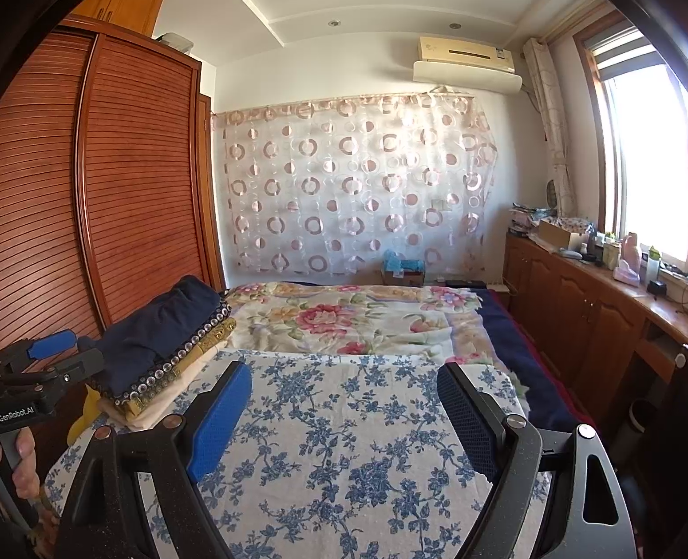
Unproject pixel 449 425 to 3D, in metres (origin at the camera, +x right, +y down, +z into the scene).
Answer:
(0.139, 0.189, 0.303)

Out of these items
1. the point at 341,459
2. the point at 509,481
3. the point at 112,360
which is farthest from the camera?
the point at 112,360

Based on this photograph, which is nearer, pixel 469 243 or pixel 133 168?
pixel 133 168

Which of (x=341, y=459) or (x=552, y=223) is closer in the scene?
(x=341, y=459)

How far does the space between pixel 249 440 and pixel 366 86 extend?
223.1cm

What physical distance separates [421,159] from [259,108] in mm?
1352

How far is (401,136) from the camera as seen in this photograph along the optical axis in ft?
5.944

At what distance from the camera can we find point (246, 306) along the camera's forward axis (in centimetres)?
130.3

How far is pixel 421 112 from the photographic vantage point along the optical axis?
5.666 ft

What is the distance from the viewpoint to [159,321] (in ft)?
1.354

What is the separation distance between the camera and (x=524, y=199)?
1.793 metres

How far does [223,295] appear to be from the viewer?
1423 millimetres

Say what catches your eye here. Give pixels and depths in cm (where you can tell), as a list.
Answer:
- pink-flowered cover [346, 319]: 119.2 cm
- wooden wardrobe [102, 190]
- circle-patterned curtain [354, 185]: 197.6 cm

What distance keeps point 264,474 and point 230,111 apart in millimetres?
2468

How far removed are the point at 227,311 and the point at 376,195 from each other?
1.693 meters

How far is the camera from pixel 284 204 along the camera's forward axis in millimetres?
2072

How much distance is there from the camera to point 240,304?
1311 mm

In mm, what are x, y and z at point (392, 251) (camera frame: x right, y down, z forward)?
(372, -215, 2102)
